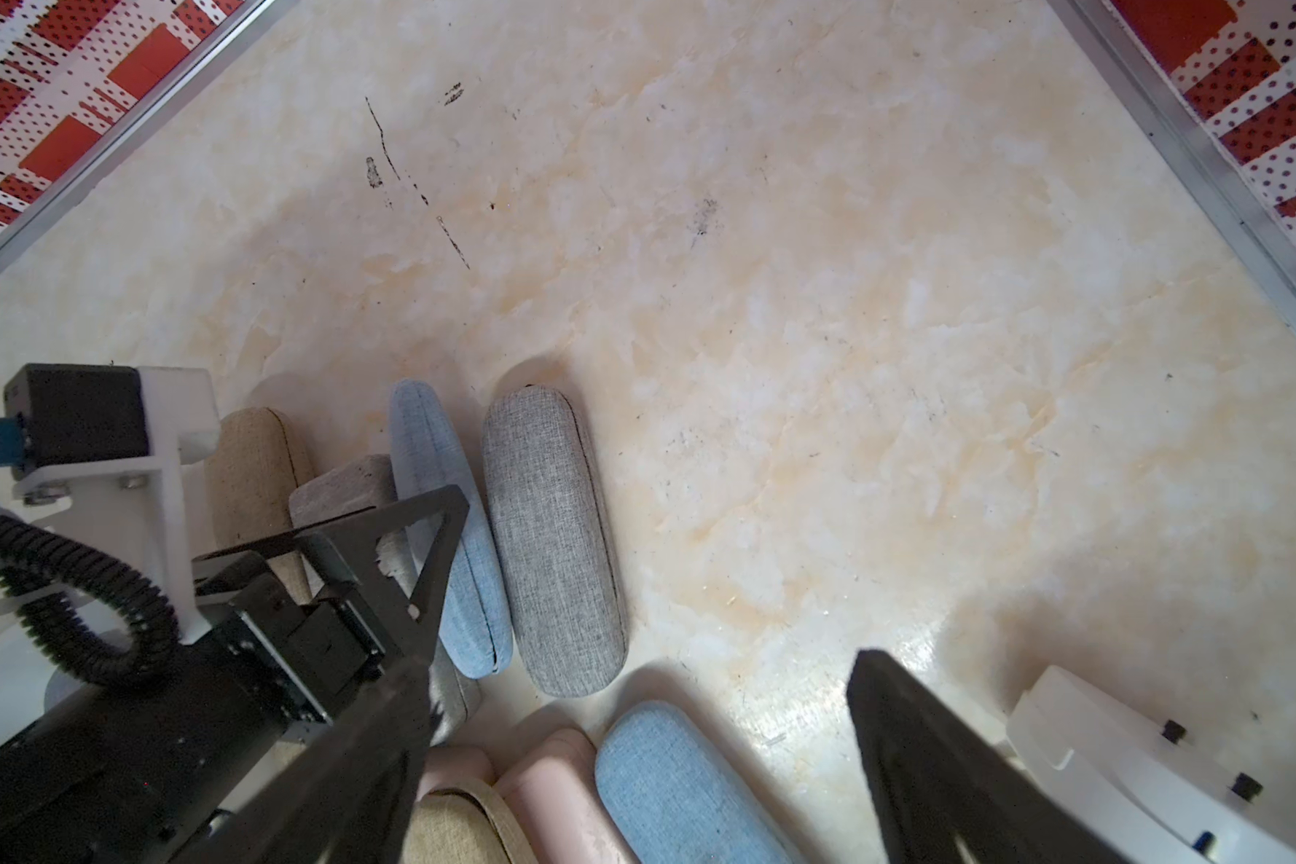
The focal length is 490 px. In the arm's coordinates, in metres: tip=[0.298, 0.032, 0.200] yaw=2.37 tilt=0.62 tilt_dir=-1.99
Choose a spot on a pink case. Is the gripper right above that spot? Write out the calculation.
Pink case: at (547, 789)
Going straight down, the gripper lands at: (718, 554)
Gap right in the image ≈ -0.091 m
Gap up in the image ≈ -0.117 m
Image right, in the arm's axes = (cos(yaw), sin(yaw)) = (cos(2.37), sin(2.37)) = (-0.717, 0.697)
Image up, in the arm's axes = (-sin(yaw), cos(yaw)) = (-0.697, -0.717)
Move = gap right × image right + gap up × image up = -0.091 × (-0.717, 0.697) + (-0.117) × (-0.697, -0.717) = (0.147, 0.020) m
Target = tip + move = (0.298, 0.032) + (0.147, 0.020) = (0.445, 0.052) m
Length of the move = √(0.147² + 0.020²) = 0.148 m
Lined up (within 0.02 m)? 0.148 ≥ 0.02, so no
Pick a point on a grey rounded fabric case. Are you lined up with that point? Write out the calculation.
Grey rounded fabric case: at (547, 516)
Going straight down, the gripper lands at: (718, 554)
Gap right in the image ≈ -0.090 m
Gap up in the image ≈ 0.020 m
Image right, in the arm's axes = (cos(yaw), sin(yaw)) = (cos(2.37), sin(2.37)) = (-0.717, 0.697)
Image up, in the arm's axes = (-sin(yaw), cos(yaw)) = (-0.697, -0.717)
Move = gap right × image right + gap up × image up = -0.090 × (-0.717, 0.697) + 0.020 × (-0.697, -0.717) = (0.051, -0.077) m
Target = tip + move = (0.298, 0.032) + (0.051, -0.077) = (0.349, -0.045) m
Length of the move = √(0.051² + (-0.077)²) = 0.092 m
Lined up (within 0.02 m)? 0.092 ≥ 0.02, so no
